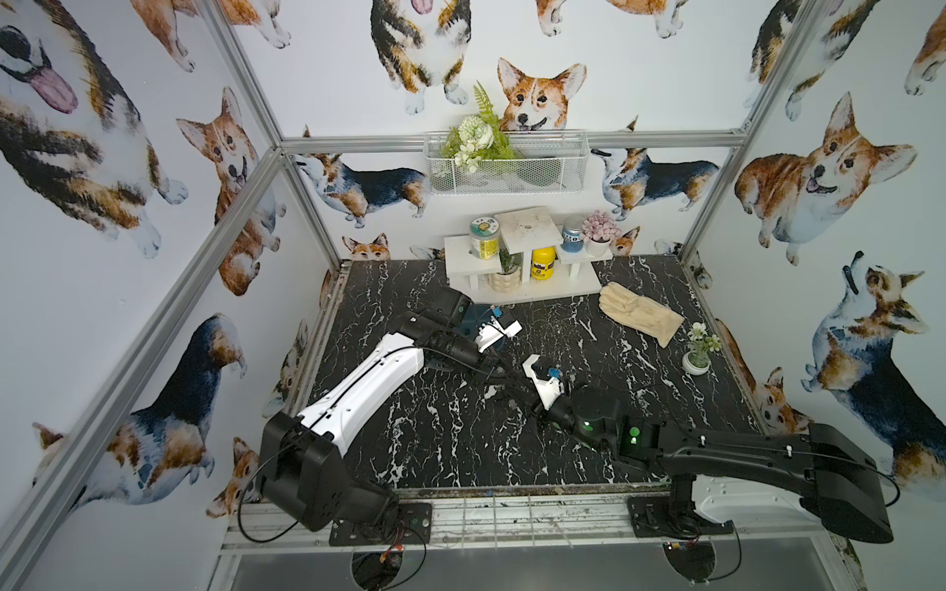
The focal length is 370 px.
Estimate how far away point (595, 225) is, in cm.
95.7
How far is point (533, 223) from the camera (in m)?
1.011
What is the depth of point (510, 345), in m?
1.030
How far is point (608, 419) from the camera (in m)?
0.537
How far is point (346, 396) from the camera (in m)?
0.469
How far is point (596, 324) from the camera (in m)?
1.078
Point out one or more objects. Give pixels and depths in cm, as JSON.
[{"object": "pink flower pot", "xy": [598, 232], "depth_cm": 94.6}, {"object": "beige work glove", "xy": [651, 318], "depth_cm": 108.4}, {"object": "woven pot green plant", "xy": [508, 280], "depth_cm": 108.1}, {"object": "yellow can", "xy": [544, 259], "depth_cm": 109.5}, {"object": "white tiered display shelf", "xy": [528, 263], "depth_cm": 109.8}]
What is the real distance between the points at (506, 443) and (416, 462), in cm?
20.9
